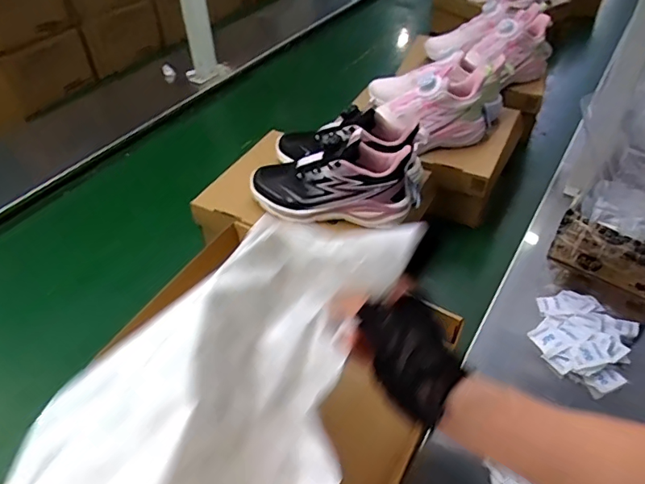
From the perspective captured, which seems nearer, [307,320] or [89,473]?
[89,473]

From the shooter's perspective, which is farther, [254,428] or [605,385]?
[605,385]

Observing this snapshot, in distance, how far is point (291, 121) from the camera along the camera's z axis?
1.358m

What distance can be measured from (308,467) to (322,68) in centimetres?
115.3

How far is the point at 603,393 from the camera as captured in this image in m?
0.603

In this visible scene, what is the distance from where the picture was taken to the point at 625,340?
2.122ft

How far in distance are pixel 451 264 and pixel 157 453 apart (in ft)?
2.263

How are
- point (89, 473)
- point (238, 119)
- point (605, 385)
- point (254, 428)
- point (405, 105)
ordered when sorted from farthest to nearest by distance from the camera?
point (238, 119) > point (405, 105) > point (605, 385) > point (254, 428) > point (89, 473)

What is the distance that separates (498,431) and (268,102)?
1.171m

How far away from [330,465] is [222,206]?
46.8 cm

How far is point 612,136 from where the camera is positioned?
2.230ft

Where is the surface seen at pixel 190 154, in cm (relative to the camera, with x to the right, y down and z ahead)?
(-41.4, -27.5, 156.0)

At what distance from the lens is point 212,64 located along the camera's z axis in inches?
48.66

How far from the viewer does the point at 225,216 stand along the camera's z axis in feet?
2.412

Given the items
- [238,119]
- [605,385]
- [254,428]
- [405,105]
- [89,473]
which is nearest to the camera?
[89,473]

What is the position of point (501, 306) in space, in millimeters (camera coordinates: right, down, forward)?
(347, 124, 963)

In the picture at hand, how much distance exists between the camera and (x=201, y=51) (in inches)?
47.45

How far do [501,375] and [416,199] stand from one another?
48.6 centimetres

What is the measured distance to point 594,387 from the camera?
60.5 cm

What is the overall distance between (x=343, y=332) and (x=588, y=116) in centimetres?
49.8

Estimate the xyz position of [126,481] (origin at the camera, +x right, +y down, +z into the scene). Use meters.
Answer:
(-0.125, 0.153, 0.318)

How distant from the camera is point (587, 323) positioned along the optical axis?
2.167ft

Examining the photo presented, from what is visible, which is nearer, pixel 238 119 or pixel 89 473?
pixel 89 473
